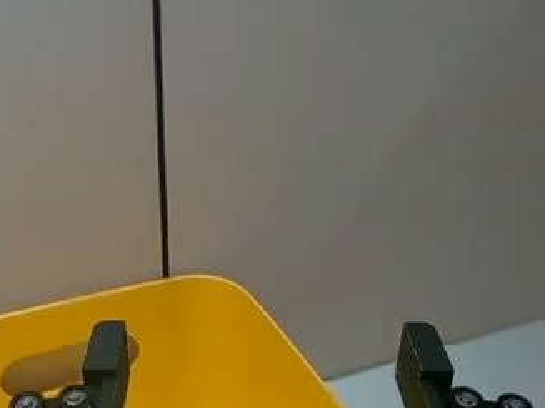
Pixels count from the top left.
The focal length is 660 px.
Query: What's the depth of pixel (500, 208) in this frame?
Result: 48.3 cm.
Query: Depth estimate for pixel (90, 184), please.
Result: 33.7 cm.
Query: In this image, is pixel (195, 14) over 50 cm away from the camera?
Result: No.
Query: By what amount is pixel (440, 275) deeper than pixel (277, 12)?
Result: 15.1 cm.
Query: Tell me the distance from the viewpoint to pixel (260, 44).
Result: 34.3 cm.
